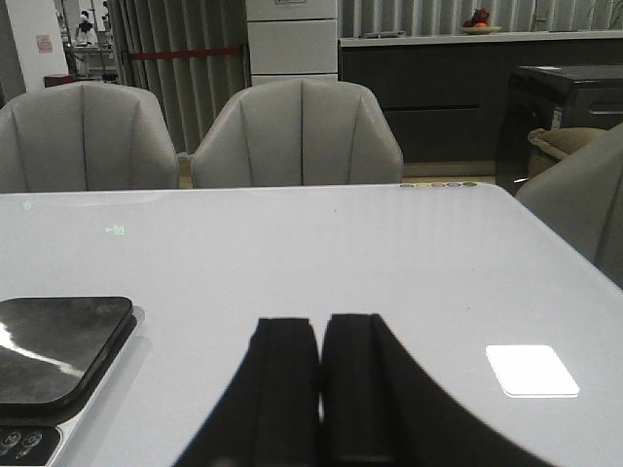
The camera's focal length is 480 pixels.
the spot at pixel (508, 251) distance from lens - 60.1 cm.
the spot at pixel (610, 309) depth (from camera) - 47.5 cm.
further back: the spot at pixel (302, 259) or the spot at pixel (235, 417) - The spot at pixel (302, 259).
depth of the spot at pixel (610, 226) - 72.8 cm.
